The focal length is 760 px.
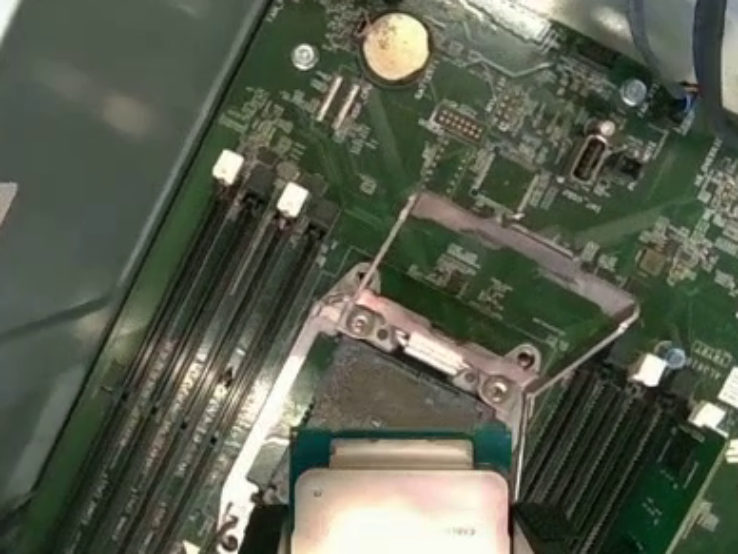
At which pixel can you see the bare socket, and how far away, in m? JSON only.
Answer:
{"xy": [406, 391], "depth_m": 0.234}

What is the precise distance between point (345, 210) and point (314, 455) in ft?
0.32

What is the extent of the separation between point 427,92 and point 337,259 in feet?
0.19

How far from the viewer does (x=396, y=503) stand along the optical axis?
0.15 meters

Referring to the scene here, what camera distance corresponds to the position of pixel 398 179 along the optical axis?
23.2 cm

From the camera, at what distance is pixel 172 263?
9.20 inches

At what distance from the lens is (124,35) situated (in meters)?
0.14

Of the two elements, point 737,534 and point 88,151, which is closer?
point 88,151

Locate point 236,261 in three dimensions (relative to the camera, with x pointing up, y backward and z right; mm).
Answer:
(5, -230, -40)

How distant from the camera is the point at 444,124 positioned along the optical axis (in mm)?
230

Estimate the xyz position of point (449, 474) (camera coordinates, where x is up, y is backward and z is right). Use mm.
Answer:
(-39, -152, 16)

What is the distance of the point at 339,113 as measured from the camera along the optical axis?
229 millimetres

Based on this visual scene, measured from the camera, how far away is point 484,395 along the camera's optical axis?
232 millimetres

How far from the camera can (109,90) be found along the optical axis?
143 mm

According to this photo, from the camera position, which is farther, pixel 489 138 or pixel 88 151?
pixel 489 138

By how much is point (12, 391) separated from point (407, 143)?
130 mm

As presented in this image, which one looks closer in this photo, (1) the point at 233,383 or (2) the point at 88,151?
(2) the point at 88,151

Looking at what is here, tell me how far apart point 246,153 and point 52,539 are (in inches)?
5.39
